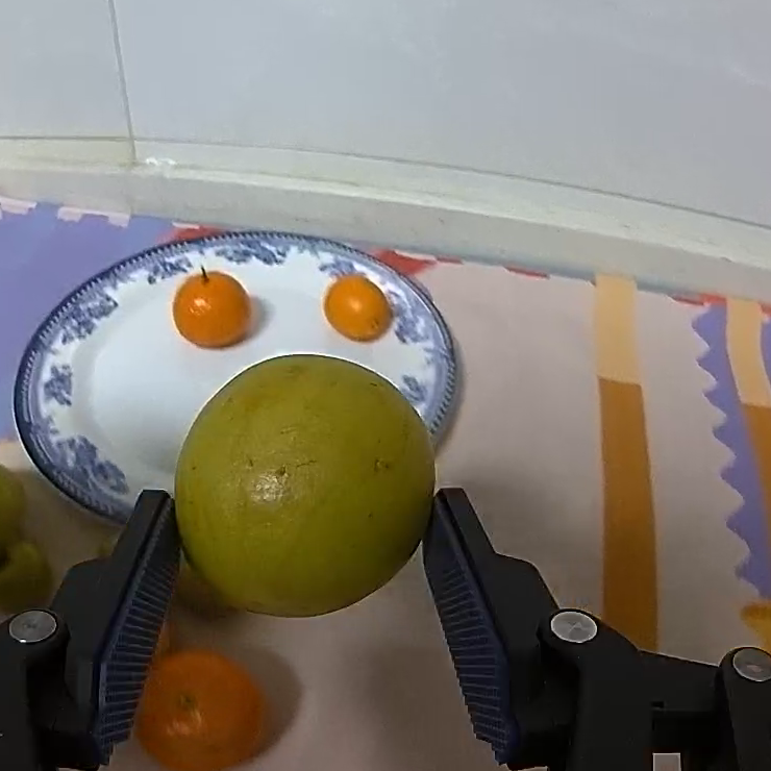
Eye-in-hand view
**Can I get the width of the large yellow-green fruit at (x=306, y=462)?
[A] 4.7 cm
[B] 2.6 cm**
[A]

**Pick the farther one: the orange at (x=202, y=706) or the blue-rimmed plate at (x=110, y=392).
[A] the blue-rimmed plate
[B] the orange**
[A]

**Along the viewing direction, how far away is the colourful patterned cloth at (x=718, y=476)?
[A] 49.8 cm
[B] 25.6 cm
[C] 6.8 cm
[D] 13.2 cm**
[B]

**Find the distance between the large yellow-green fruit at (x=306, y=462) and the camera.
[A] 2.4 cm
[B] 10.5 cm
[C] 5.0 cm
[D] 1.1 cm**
[B]

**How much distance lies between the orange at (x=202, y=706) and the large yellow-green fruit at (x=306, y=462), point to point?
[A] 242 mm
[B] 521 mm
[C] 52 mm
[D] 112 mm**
[D]

